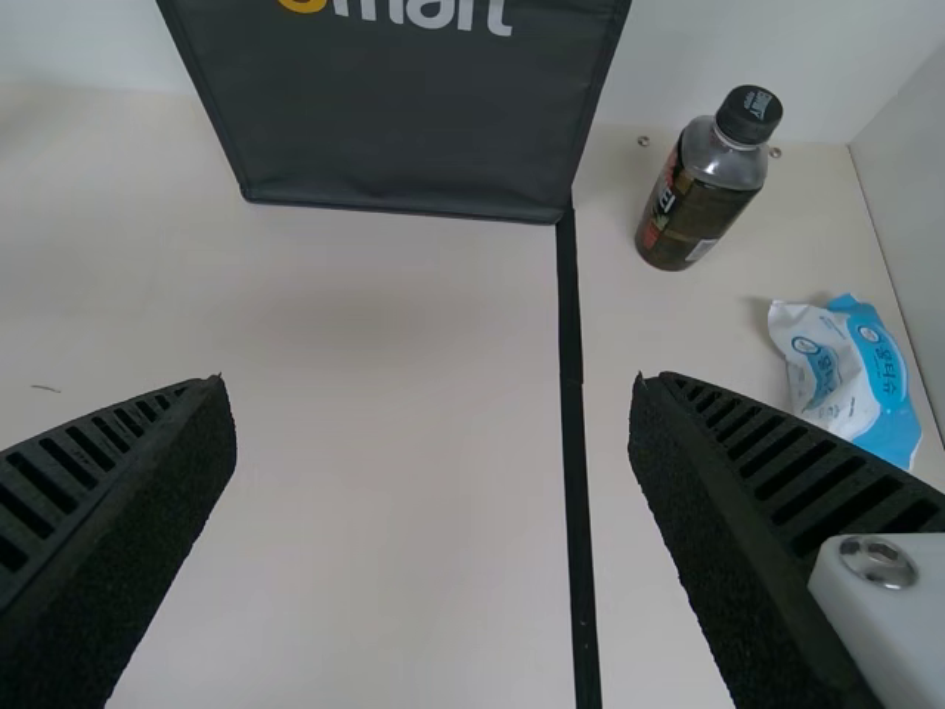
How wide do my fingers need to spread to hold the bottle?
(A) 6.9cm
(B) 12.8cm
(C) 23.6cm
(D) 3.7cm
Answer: A
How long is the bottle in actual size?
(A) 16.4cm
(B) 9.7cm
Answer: A
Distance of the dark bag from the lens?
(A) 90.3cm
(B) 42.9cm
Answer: B
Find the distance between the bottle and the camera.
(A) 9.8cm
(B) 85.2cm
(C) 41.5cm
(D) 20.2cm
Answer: C
